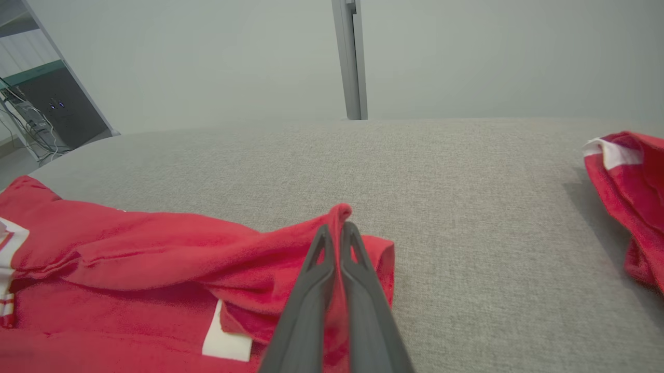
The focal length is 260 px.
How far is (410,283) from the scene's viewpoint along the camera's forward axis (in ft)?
0.495

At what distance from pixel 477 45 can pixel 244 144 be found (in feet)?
1.612

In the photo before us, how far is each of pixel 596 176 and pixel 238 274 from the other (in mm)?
231

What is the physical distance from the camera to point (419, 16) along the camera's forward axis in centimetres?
49.4

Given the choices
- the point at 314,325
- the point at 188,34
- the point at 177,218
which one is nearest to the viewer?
the point at 314,325

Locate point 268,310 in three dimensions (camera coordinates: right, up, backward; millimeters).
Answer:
(-30, -50, -122)

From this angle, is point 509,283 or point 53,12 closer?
point 509,283

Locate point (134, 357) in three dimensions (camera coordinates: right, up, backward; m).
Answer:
(-0.105, -0.081, -0.133)

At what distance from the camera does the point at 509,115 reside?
553 mm

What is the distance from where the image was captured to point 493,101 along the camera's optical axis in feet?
1.798

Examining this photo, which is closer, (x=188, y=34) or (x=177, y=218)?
(x=177, y=218)

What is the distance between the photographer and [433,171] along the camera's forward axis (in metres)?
0.233

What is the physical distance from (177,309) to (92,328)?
0.056 meters

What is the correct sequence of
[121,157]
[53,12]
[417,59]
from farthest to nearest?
[53,12]
[417,59]
[121,157]

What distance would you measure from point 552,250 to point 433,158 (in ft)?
0.420

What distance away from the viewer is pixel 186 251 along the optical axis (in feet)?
0.480

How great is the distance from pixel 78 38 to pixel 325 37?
84.6cm

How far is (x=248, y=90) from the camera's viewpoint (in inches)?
29.04

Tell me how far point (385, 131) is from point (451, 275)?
220mm

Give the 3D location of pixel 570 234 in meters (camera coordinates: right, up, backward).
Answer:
(0.156, -0.018, -0.160)

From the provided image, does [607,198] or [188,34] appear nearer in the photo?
[607,198]

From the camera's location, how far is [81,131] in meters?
1.582

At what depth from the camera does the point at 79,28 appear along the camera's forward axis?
0.756 m
